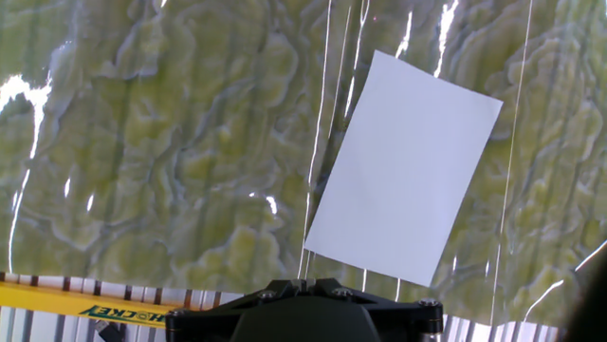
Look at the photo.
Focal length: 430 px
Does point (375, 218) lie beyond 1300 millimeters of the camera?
No
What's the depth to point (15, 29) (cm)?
Around 52.9 centimeters
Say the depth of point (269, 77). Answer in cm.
Around 58.5 centimeters
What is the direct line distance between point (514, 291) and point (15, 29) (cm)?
Around 79.7 centimeters
